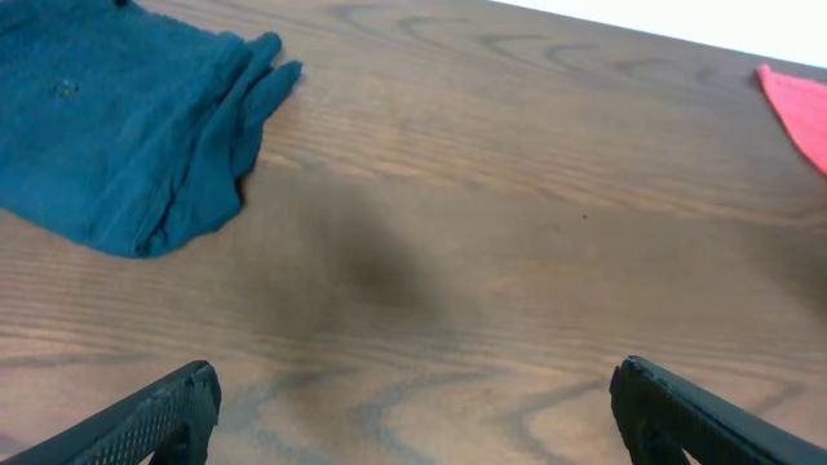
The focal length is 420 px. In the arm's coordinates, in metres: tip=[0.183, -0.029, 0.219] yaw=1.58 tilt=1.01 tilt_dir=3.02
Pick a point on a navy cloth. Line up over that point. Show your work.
Navy cloth: at (142, 96)
Where the gripper would land: (343, 448)
Offset right in the image: about -0.204 m
Offset up in the image: about 0.270 m
Image right, in the arm's axes = (cos(yaw), sin(yaw)) = (cos(1.58), sin(1.58)) = (-0.009, 1.000)
Image up, in the arm's axes = (-sin(yaw), cos(yaw)) = (-1.000, -0.009)
Move = offset right * image right + offset up * image up = -0.204 * (-0.009, 1.000) + 0.270 * (-1.000, -0.009) = (-0.268, -0.206) m
Target = tip + move = (0.183, -0.029) + (-0.268, -0.206) = (-0.085, -0.235) m
Length of the move = sqrt((-0.268)^2 + (-0.206)^2) = 0.338 m
Lined up already (within 0.02 m)? 0.338 >= 0.02, so no
